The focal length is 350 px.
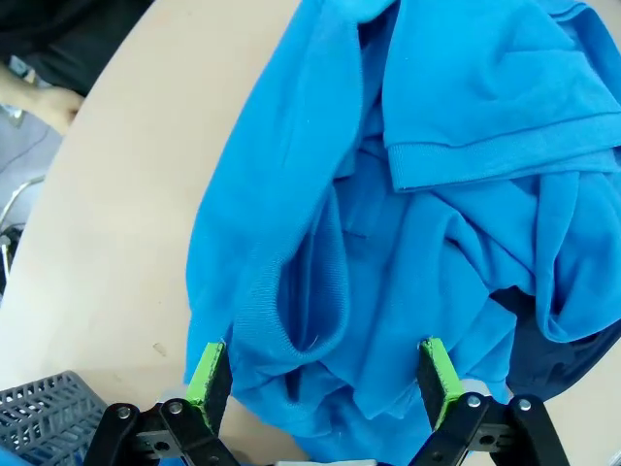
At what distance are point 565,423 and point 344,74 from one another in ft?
0.975

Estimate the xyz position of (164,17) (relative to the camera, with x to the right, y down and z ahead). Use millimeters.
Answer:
(-123, -180, 239)

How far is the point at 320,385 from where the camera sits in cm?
15.7

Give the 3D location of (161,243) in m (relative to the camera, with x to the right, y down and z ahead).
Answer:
(-0.108, 0.008, 0.239)

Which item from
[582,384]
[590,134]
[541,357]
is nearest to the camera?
[590,134]

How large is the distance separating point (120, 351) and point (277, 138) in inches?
8.36

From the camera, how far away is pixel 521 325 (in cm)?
16.1

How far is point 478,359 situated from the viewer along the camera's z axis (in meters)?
0.153

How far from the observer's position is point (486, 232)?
15.7 cm

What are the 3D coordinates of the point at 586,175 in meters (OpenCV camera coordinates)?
(0.145, -0.030, 0.144)

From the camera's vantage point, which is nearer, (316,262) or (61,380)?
(316,262)

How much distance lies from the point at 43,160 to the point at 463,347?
5.763 ft

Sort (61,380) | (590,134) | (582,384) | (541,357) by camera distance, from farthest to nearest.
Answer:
(61,380)
(582,384)
(541,357)
(590,134)

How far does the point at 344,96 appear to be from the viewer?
0.158m

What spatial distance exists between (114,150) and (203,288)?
15.5cm

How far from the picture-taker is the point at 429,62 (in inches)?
5.98

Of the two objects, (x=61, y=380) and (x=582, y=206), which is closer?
(x=582, y=206)

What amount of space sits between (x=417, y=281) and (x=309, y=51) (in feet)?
0.411

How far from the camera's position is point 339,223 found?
16.3cm

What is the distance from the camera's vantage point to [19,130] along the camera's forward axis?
51.09 inches

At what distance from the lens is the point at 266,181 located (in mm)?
170

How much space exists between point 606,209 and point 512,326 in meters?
0.080

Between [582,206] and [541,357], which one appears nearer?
[582,206]
